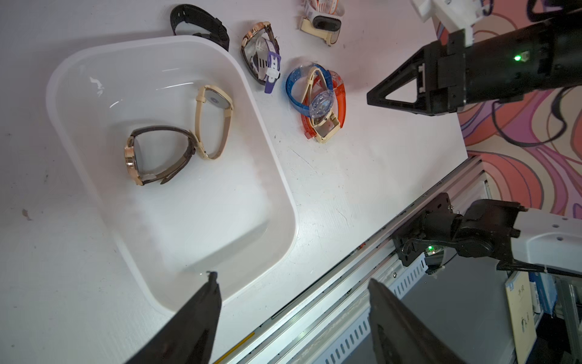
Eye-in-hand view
When the storage box at <204, 221> and the brown-strapped watch at <158, 153> are compared, the object closer to the robot's fingertips is the storage box.
Increasing the gripper's distance from the cream watch at <214, 120> requires a lateral move to the right.
In image terms, the vertical direction the cream watch at <214, 120> must move to reach the storage box at <204, 221> is down.
